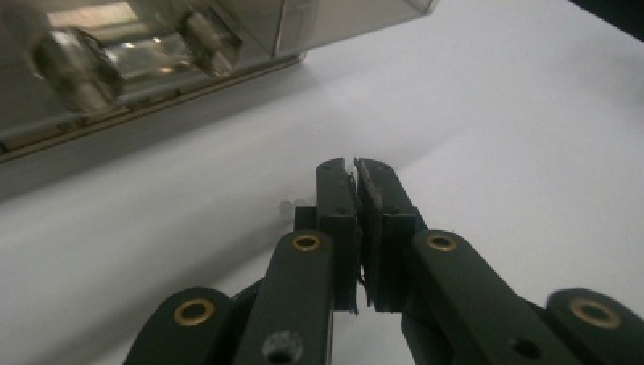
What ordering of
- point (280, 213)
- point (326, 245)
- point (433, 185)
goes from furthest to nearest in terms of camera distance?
1. point (433, 185)
2. point (280, 213)
3. point (326, 245)

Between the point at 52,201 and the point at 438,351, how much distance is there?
141mm

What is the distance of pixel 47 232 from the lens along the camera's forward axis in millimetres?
123

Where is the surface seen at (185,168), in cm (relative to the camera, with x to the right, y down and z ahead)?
(-6.0, -0.6, 15.2)

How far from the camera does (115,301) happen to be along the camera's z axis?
0.115 meters

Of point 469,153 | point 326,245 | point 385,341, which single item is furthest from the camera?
point 469,153

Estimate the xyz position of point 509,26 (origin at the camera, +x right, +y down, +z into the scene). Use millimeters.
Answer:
(176, -147, 329)

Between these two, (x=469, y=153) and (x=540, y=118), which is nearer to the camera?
(x=469, y=153)

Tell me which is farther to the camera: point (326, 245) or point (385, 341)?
point (385, 341)

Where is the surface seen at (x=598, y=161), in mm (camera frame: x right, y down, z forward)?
(180, -14, 230)

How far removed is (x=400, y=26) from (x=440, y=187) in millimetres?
155

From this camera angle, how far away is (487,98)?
24.4 centimetres

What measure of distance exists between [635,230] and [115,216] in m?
0.261

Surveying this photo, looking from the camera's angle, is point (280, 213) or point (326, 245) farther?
point (280, 213)

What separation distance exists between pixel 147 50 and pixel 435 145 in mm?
168

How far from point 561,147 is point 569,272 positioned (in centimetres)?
10.0

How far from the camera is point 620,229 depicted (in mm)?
194

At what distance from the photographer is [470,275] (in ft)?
0.209

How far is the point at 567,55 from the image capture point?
32.1cm

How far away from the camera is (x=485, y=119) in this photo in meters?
0.228

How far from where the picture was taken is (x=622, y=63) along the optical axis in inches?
13.32

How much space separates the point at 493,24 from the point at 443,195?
0.754ft

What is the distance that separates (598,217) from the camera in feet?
0.640
